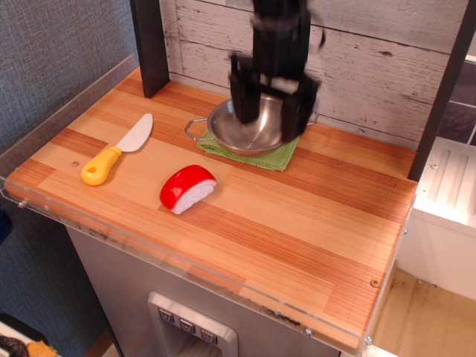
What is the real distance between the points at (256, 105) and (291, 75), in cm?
7.5
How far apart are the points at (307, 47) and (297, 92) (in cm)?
4.8
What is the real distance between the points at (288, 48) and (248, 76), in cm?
5.6
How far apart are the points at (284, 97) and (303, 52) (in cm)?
4.4
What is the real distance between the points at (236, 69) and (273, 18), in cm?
7.5
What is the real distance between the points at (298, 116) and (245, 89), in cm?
6.5
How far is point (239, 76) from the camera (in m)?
0.423
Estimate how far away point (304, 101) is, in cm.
39.0
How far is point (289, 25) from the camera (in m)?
0.364
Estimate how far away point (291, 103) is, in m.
0.389
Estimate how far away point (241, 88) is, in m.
0.425
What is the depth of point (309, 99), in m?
0.388
